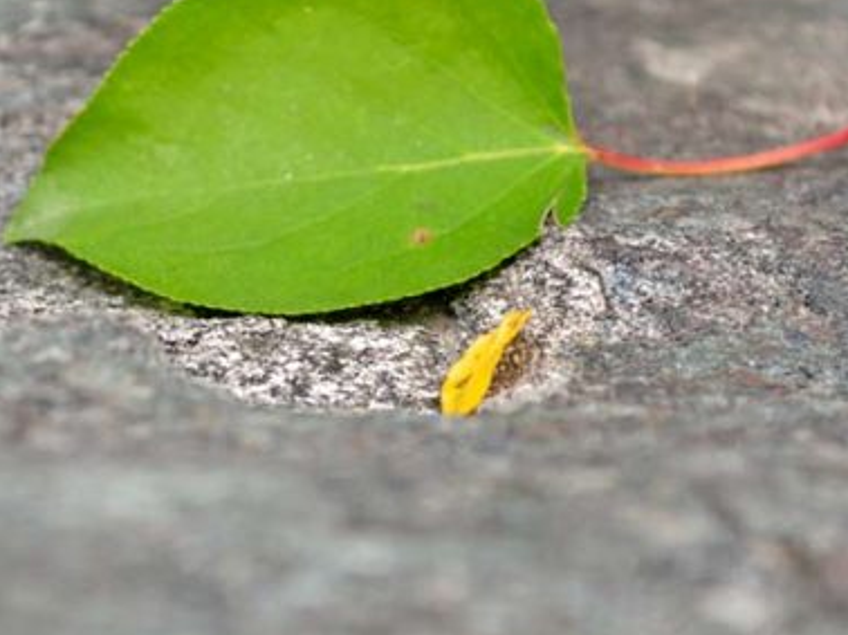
**Question:** Using depth, how far is the yellow object located at [478, 366] from the green leaf located at [321, 126]? (Unit: cm) No need to be exact.
**Answer:** 4 centimetres.

